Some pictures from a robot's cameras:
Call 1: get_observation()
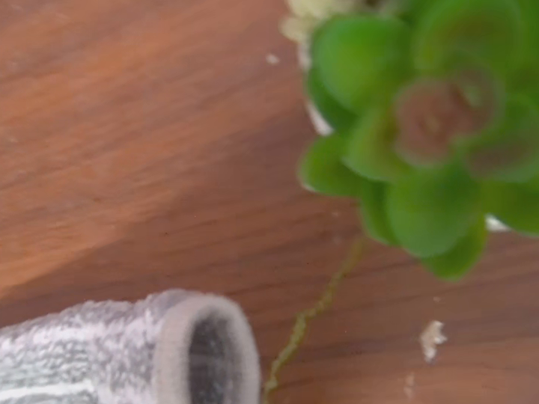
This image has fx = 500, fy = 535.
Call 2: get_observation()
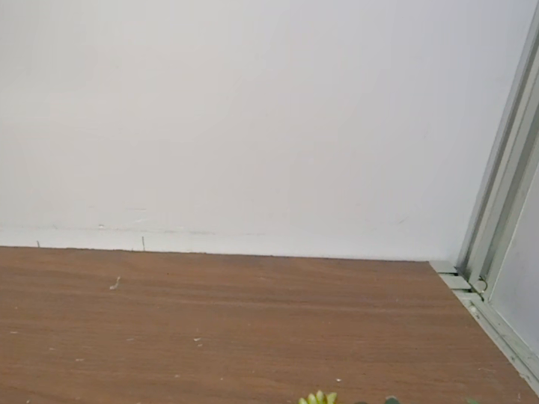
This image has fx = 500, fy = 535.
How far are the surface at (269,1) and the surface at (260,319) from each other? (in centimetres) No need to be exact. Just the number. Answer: 25
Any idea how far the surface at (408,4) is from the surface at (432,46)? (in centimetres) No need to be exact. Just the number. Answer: 4
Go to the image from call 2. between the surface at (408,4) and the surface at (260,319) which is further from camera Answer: surface at (408,4)
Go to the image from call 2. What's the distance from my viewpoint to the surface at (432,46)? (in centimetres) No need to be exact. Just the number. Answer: 49
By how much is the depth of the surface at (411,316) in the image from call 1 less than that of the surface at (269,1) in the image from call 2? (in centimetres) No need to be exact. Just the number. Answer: 30
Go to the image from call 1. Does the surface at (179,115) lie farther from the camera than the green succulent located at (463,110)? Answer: Yes
